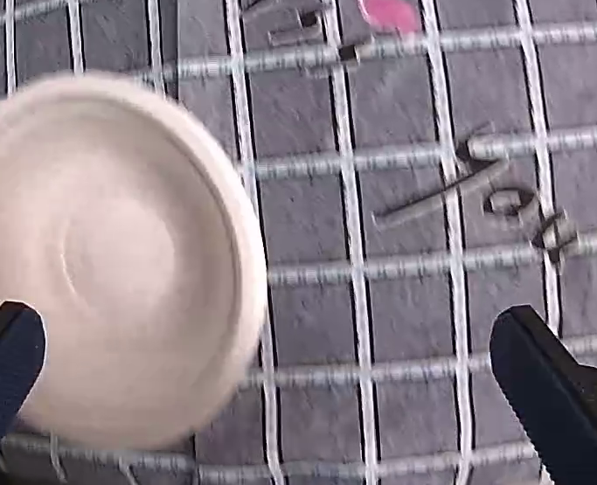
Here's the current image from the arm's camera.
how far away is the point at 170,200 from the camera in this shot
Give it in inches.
7.6 inches, roughly.
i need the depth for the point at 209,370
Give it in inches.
I'd say 6.7 inches.
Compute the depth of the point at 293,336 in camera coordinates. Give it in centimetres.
Roughly 20.8 centimetres from the viewpoint.
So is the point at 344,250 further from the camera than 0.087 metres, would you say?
yes
